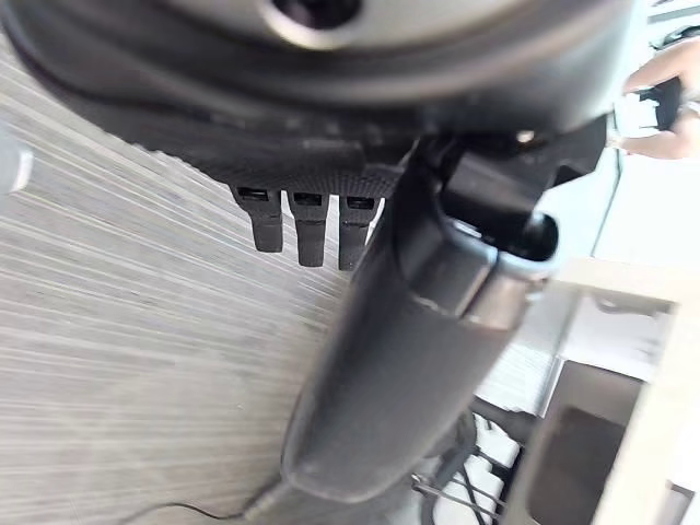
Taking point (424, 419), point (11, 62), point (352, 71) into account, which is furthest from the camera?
point (11, 62)

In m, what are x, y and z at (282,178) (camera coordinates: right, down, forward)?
(-0.019, -0.022, 0.078)

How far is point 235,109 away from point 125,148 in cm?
73.5

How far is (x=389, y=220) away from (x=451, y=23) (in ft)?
0.093

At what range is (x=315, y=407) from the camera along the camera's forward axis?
0.073 m

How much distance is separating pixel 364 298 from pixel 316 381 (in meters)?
0.026

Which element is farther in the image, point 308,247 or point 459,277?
point 308,247

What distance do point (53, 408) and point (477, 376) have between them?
841 millimetres

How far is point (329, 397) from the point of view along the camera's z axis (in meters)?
0.069

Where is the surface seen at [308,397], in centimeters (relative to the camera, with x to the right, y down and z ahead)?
(-1.3, 2.8, 7.7)

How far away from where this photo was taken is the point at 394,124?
4.9cm

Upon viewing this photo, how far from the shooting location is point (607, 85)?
0.046m

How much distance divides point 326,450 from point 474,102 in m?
0.071

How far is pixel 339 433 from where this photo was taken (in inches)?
2.76

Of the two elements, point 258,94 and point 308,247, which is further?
point 308,247

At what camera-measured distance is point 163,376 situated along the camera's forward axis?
73.7 cm

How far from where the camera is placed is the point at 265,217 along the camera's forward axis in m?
0.145

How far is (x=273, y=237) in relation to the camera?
16.7cm

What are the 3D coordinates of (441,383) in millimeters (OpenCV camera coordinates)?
(14, 20, 61)

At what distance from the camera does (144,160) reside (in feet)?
2.081

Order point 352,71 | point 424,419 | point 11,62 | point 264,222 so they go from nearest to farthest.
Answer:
point 352,71
point 424,419
point 264,222
point 11,62
